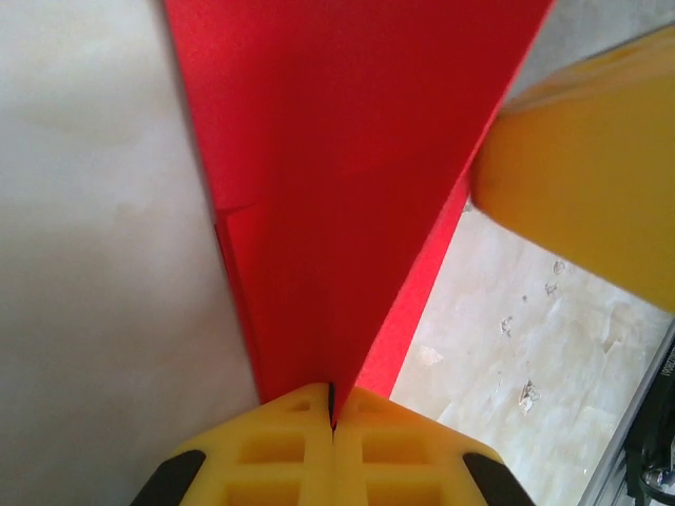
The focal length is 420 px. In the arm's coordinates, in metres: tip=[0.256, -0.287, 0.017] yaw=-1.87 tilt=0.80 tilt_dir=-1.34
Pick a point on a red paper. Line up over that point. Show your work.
Red paper: at (343, 115)
Going straight down, the gripper lands at: (322, 401)
Error right in the picture ~ -0.014 m, ignoring height (the point only appears right of the landing spot because of the viewpoint)
Error up in the picture ~ 0.059 m
Picture right, in the arm's axes = (cos(yaw), sin(yaw)) = (cos(-1.87), sin(-1.87)) = (-0.295, -0.956)
Picture up, in the arm's axes = (-sin(yaw), cos(yaw)) = (0.956, -0.295)
Move = error right * picture right + error up * picture up = -0.014 * (-0.295, -0.956) + 0.059 * (0.956, -0.295) = (0.061, -0.004) m
Target = tip + move = (0.256, -0.287) + (0.061, -0.004) = (0.317, -0.291) m
Distance to move = sqrt(0.061**2 + (-0.004)**2) = 0.061 m
Lined up to begin with (within 0.02 m)? 0.061 >= 0.02, so no
